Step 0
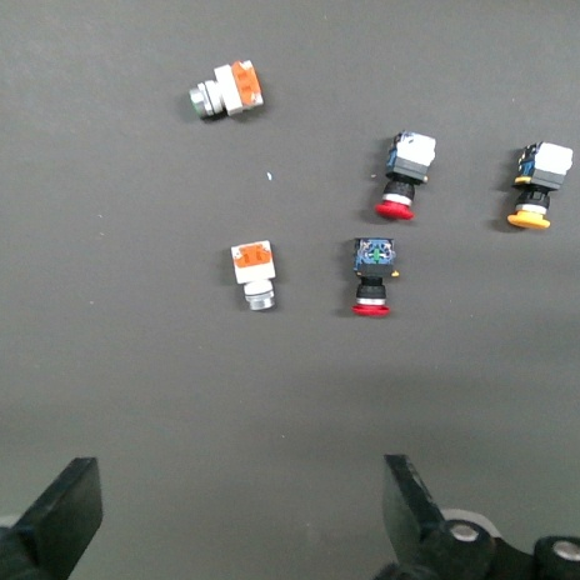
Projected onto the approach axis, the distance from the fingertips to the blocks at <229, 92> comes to 28.7 cm.
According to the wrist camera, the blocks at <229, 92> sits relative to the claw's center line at 22.7 cm up.
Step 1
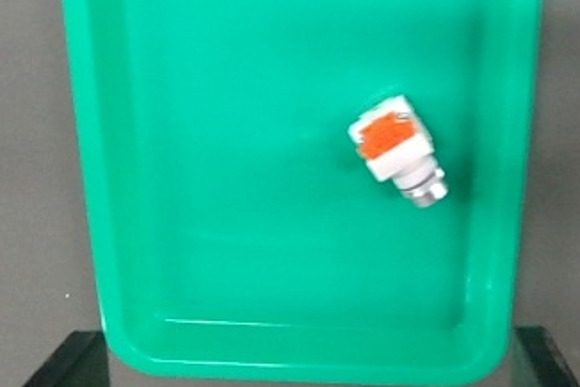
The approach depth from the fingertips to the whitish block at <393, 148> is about 23.8 cm.
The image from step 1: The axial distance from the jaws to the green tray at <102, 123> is 24.6 cm.
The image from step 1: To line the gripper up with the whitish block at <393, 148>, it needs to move 3.2 cm right.
